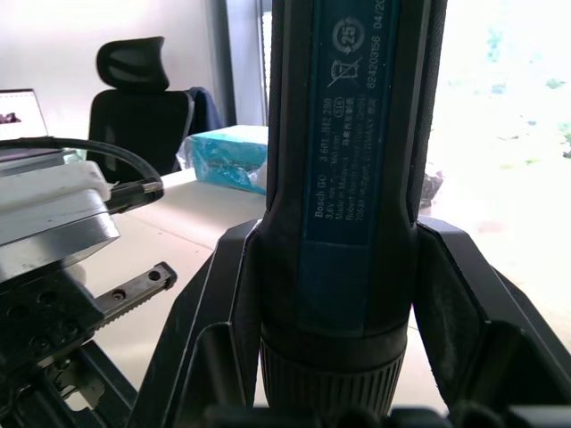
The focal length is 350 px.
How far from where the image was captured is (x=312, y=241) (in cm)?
7.4

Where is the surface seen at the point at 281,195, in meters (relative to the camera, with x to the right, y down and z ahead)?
(-0.001, -0.003, 0.073)

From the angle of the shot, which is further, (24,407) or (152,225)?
(152,225)

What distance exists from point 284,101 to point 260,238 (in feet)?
0.100

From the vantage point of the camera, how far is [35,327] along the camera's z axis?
11.6 cm

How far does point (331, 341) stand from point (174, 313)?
35 millimetres

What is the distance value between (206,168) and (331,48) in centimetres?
64.3

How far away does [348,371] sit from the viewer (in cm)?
8.0

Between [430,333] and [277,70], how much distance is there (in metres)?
0.063

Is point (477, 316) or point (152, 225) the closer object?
point (477, 316)

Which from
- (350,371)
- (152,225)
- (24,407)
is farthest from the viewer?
(152,225)

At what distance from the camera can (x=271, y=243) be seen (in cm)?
7.8

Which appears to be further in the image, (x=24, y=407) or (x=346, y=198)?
(x=24, y=407)

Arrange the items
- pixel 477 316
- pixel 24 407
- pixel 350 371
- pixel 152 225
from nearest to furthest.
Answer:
pixel 477 316 → pixel 350 371 → pixel 24 407 → pixel 152 225

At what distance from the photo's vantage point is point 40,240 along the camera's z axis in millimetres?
99

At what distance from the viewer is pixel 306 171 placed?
0.229 feet

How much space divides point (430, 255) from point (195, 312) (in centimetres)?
4.9

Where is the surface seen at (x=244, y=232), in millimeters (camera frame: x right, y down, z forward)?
(-10, 5, 82)

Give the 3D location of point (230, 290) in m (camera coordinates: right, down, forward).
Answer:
(-0.010, 0.014, 0.064)

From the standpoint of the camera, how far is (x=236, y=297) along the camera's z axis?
0.063 meters

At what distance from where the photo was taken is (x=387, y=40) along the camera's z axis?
0.206 feet

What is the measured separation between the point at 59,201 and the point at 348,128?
89mm

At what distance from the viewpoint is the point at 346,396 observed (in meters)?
0.083
